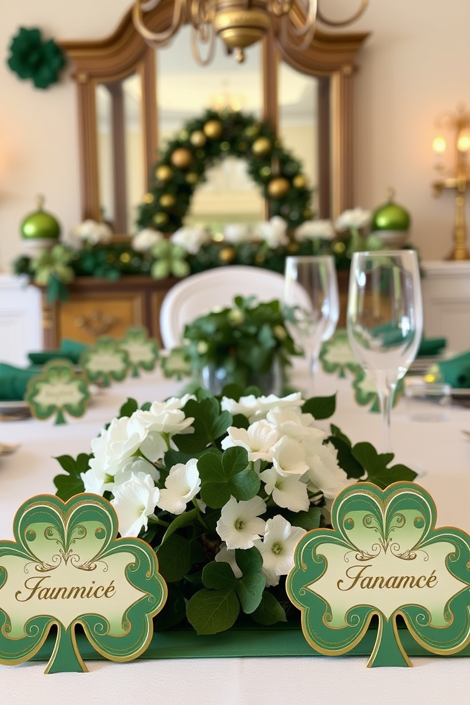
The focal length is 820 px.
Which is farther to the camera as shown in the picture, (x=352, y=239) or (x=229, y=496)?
(x=352, y=239)

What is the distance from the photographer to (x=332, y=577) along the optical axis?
488mm

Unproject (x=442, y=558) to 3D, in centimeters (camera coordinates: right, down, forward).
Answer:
(12, 12, 49)

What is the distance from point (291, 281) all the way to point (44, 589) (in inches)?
33.5

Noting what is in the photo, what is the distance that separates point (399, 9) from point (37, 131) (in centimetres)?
200

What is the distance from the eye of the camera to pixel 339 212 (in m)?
4.22

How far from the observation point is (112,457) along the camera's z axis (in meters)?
0.56

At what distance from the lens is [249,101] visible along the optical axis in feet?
13.8

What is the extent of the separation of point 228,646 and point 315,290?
80cm

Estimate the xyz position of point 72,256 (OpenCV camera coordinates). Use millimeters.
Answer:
(-774, -457, 3913)

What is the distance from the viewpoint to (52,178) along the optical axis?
4.34 meters

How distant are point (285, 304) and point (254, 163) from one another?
2.96 m

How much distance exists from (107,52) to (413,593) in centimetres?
407

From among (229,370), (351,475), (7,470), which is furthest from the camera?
(229,370)

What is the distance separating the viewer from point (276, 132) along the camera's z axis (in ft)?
13.7

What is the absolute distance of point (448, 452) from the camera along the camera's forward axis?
1.07m

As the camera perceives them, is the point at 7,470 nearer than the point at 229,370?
Yes

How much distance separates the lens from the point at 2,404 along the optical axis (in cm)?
145

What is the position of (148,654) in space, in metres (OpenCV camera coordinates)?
(-0.05, 0.18, 0.49)

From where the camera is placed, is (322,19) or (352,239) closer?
(322,19)

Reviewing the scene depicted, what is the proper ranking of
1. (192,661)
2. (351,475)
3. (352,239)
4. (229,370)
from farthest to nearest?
(352,239) > (229,370) > (351,475) > (192,661)

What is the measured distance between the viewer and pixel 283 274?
147 inches

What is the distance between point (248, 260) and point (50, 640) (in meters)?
3.40
